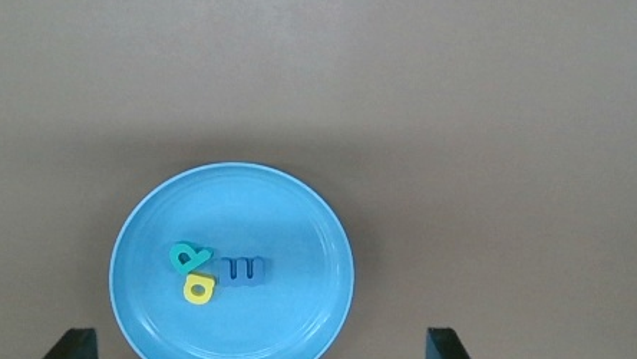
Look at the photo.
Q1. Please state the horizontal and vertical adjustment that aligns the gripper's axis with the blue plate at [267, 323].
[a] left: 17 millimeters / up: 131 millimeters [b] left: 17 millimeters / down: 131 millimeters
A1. b

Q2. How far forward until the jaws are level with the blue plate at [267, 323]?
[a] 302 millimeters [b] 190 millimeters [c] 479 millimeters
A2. a

